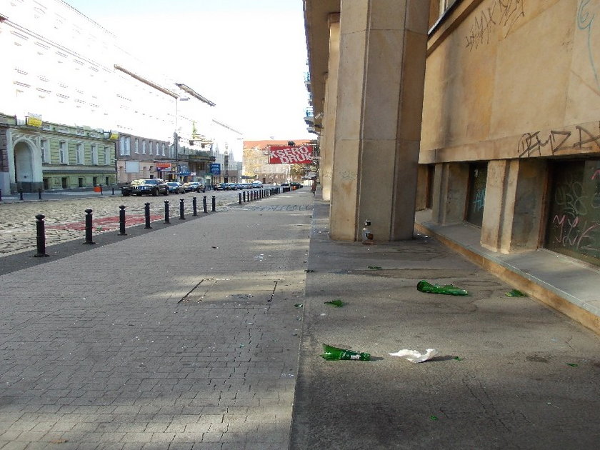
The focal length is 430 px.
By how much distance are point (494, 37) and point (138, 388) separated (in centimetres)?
761

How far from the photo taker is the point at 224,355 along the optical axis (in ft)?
14.3

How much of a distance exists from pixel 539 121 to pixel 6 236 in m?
13.6

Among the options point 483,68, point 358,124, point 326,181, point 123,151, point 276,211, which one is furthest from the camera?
point 123,151

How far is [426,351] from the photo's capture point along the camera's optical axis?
368 centimetres

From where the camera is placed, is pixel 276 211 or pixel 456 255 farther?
pixel 276 211

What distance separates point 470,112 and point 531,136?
2916 millimetres

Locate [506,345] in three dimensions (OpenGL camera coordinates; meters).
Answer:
(1.85, -1.08, -3.82)

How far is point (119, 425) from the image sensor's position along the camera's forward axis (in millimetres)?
3145

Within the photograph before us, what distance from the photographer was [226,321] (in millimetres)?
5355

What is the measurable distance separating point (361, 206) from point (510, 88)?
151 inches

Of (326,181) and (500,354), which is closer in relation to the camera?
(500,354)

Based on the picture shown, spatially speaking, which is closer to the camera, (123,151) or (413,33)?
(413,33)

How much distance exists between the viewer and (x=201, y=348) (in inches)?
178

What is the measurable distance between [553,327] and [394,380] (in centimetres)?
206

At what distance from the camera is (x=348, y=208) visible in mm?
9586

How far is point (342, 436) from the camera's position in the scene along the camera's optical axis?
2549 mm

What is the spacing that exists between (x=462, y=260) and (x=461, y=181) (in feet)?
9.95

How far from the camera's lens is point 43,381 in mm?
3787

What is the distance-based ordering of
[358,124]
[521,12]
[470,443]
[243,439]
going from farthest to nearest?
[358,124]
[521,12]
[243,439]
[470,443]

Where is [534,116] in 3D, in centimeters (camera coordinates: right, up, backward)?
(319, 148, -581)

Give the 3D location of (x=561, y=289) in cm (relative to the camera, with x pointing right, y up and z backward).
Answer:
(282, -70, -461)

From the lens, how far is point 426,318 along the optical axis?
4.53 m
